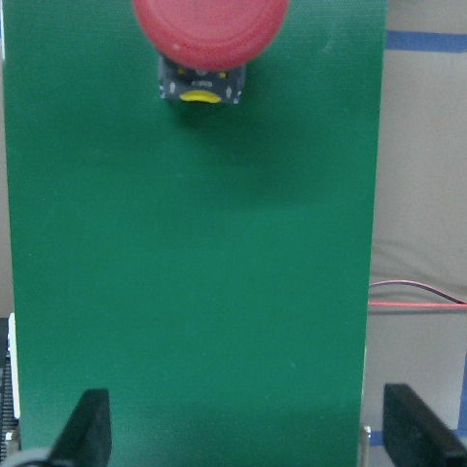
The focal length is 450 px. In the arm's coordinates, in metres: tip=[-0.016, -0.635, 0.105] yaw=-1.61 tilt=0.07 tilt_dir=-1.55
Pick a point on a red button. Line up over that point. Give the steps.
Red button: pixel (211, 24)
Where the gripper would land: (232, 359)
Gap right in the image ≈ -0.011 m
Gap up in the image ≈ 0.117 m
Image right, in the arm's axes = (cos(yaw), sin(yaw)) = (cos(-1.61), sin(-1.61)) = (-0.039, -0.999)
Image up, in the arm's axes = (-sin(yaw), cos(yaw)) = (0.999, -0.039)
Move = gap right × image right + gap up × image up = -0.011 × (-0.039, -0.999) + 0.117 × (0.999, -0.039) = (0.117, 0.006) m
Target = tip + move = (-0.016, -0.635) + (0.117, 0.006) = (0.101, -0.629) m
Distance to move = √(0.117² + 0.006²) = 0.117 m
Lined up already (within 0.02 m)? 0.117 ≥ 0.02, so no
